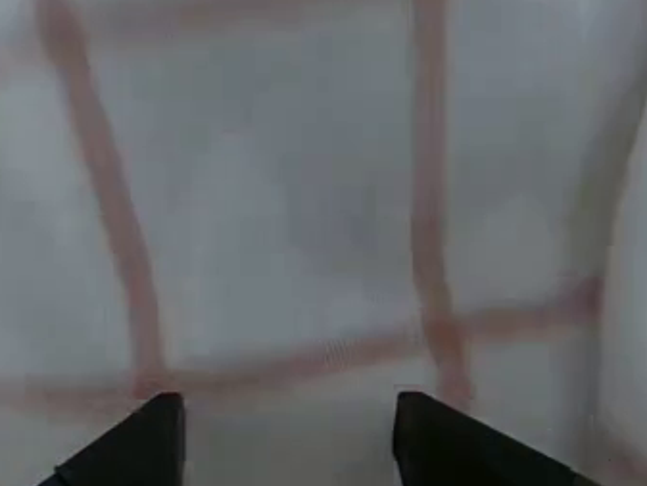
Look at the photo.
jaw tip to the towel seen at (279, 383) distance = 1 centimeter
